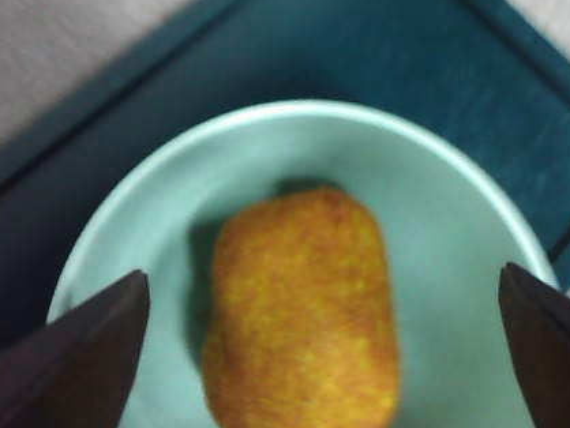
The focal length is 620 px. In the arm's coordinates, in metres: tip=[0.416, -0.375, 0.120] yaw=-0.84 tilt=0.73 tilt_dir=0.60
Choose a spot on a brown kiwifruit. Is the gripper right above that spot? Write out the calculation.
Brown kiwifruit: at (304, 322)
Spot straight below the gripper: (313, 304)
Gap right in the image ≈ -0.002 m
Gap up in the image ≈ -0.004 m
Image right, in the arm's axes = (cos(yaw), sin(yaw)) = (cos(-0.84), sin(-0.84)) = (0.667, -0.745)
Image up, in the arm's axes = (-sin(yaw), cos(yaw)) = (0.745, 0.667)
Move = gap right * image right + gap up * image up = -0.002 * (0.667, -0.745) + (-0.004) * (0.745, 0.667) = (-0.004, -0.001) m
New position = tip + move = (0.416, -0.375) + (-0.004, -0.001) = (0.412, -0.376) m
Distance to move = sqrt((-0.004)^2 + (-0.001)^2) = 0.004 m
Lined up (within 0.02 m)? 0.004 < 0.02, so yes
